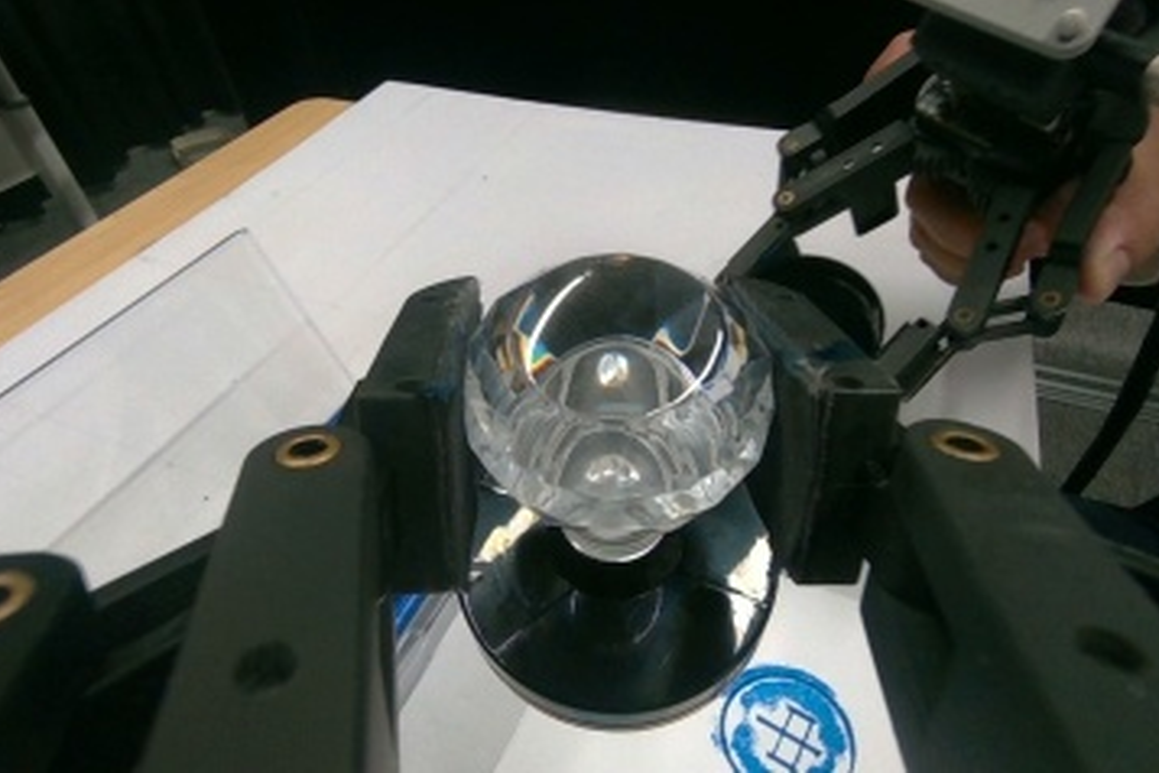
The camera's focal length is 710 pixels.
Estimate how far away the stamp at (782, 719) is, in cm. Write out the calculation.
True size ≈ 3.9 cm
Edges: (719, 719), (845, 719)
Apparent size = 845 − 719 = 126 px
Depth = focal length × true size / apparent size = 710 × 3.9 / 126 = 22.0 cm
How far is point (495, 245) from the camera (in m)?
0.42
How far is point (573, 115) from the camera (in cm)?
55.1
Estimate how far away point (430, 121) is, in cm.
55.4
